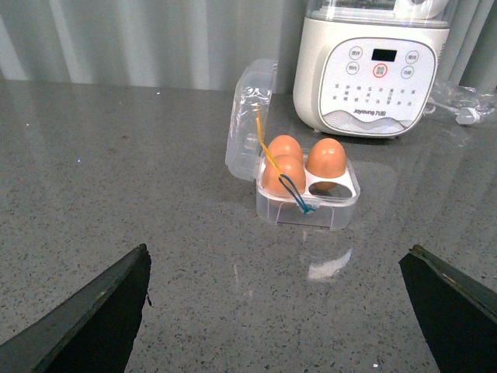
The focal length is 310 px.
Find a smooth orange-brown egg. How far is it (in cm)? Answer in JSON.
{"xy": [283, 145], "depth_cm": 32.4}
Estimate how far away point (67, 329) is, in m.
0.06
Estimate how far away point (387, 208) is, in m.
0.34
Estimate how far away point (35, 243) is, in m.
0.27
